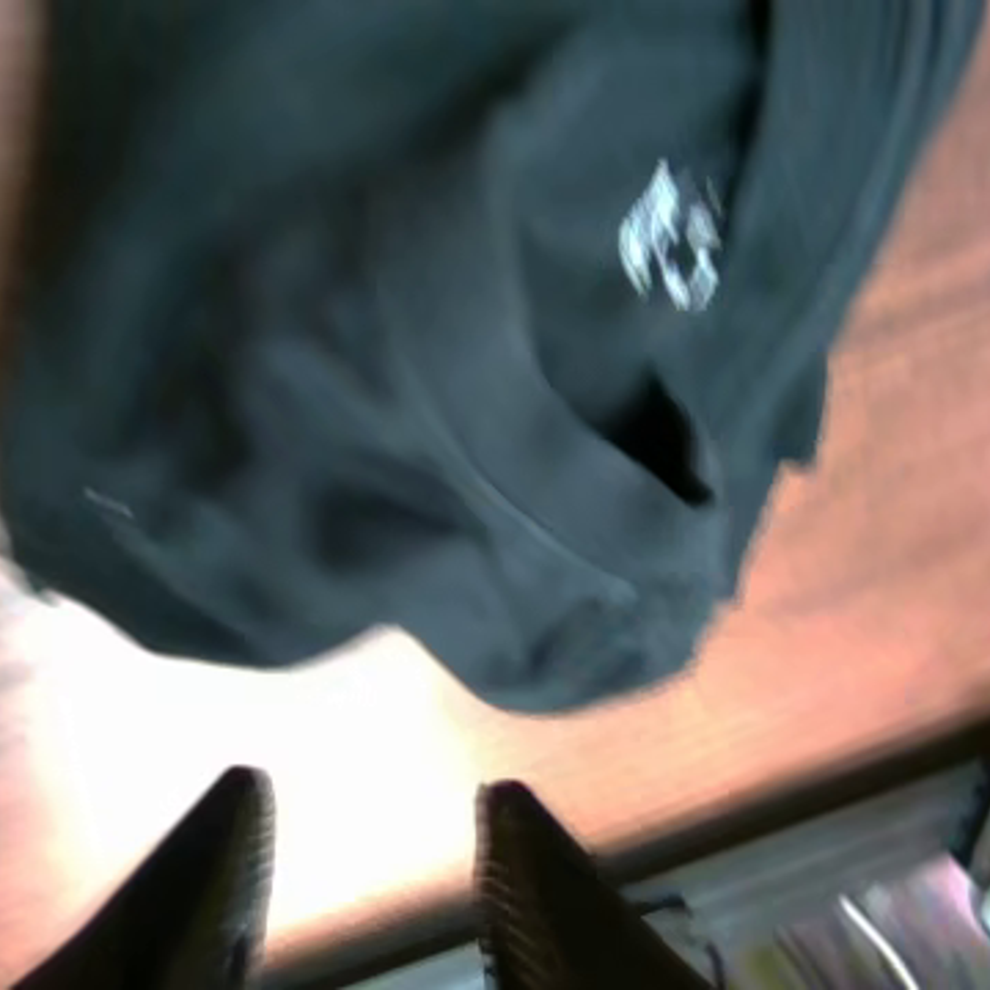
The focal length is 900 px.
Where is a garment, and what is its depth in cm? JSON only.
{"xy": [416, 394], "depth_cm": 15.1}
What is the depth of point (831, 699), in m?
0.319
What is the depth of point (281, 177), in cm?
15.2
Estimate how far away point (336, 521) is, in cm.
16.3
